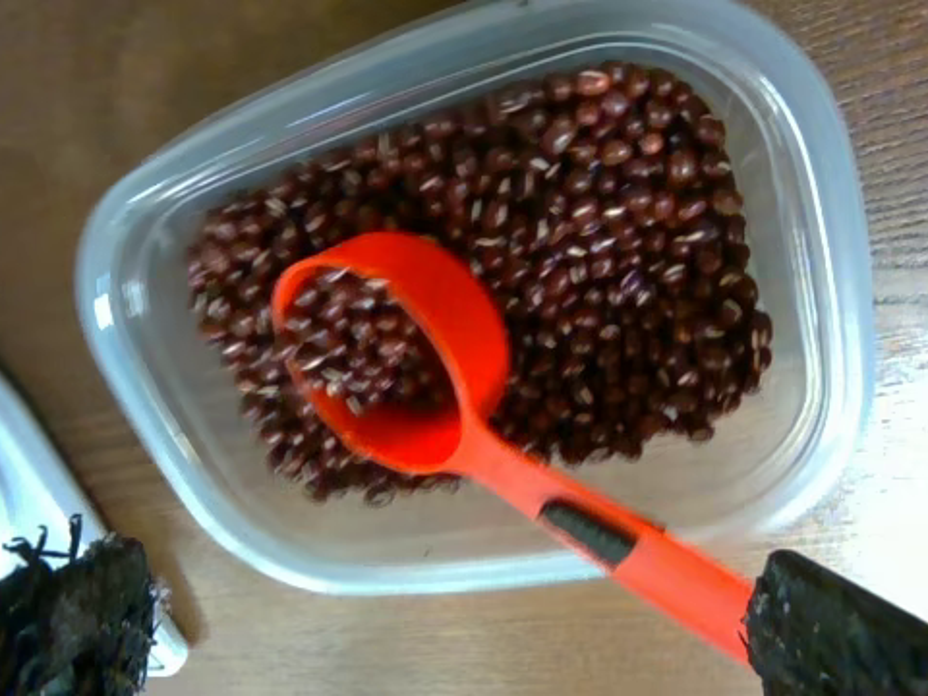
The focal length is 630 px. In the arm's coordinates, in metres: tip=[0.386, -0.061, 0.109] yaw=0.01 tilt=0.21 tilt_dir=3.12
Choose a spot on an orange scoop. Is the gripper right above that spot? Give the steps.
Orange scoop: pixel (424, 443)
Where the gripper would land: (515, 394)
Error right in the picture ≈ -0.022 m
Error up in the picture ≈ -0.017 m
Picture right, in the arm's axes = (cos(yaw), sin(yaw)) = (cos(0.01), sin(0.01)) = (1.000, 0.010)
Picture up, in the arm's axes = (-sin(yaw), cos(yaw)) = (-0.010, 1.000)
Move = error right * picture right + error up * picture up = -0.022 * (1.000, 0.010) + (-0.017) * (-0.010, 1.000) = (-0.022, -0.017) m
New position = tip + move = (0.386, -0.061) + (-0.022, -0.017) = (0.364, -0.078) m
Length of the move = sqrt((-0.022)^2 + (-0.017)^2) = 0.028 m
Lined up (within 0.02 m)? 0.028 >= 0.02, so no
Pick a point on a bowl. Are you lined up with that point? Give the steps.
Bowl: pixel (733, 486)
Where the gripper would land: (515, 394)
Error right in the picture ≈ 0.050 m
Error up in the picture ≈ -0.011 m
Picture right, in the arm's axes = (cos(yaw), sin(yaw)) = (cos(0.01), sin(0.01)) = (1.000, 0.010)
Picture up, in the arm's axes = (-sin(yaw), cos(yaw)) = (-0.010, 1.000)
Move = error right * picture right + error up * picture up = 0.050 * (1.000, 0.010) + (-0.011) * (-0.010, 1.000) = (0.050, -0.010) m
New position = tip + move = (0.386, -0.061) + (0.050, -0.010) = (0.436, -0.071) m
Length of the move = sqrt(0.050^2 + (-0.010)^2) = 0.051 m
Lined up (within 0.02 m)? 0.051 >= 0.02, so no
